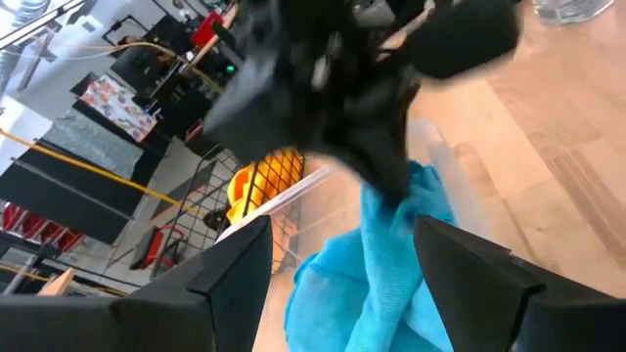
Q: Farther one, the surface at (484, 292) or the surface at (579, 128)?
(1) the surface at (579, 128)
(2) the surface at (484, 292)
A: 1
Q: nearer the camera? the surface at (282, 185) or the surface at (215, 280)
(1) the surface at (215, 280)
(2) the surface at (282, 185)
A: 1
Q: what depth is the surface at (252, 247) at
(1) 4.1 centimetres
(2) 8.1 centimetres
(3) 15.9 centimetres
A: 2
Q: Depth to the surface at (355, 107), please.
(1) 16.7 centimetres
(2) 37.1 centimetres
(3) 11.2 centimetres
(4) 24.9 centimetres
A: 1
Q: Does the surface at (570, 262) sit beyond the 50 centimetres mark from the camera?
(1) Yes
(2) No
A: 2
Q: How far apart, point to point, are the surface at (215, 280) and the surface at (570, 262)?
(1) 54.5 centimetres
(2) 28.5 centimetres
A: 2
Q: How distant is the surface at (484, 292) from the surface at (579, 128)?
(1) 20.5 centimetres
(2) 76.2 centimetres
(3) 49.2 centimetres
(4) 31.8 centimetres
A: 4
